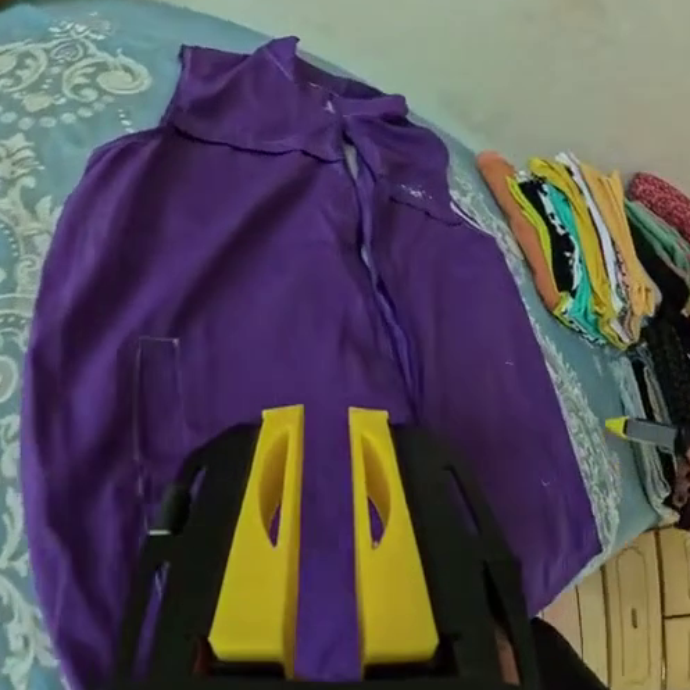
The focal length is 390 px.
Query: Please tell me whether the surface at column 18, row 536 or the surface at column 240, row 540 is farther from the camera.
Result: surface at column 18, row 536
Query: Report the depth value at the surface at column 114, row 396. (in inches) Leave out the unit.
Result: 7.6
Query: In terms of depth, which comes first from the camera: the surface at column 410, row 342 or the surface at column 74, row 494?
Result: surface at column 74, row 494
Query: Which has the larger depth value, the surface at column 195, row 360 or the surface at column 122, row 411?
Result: surface at column 195, row 360
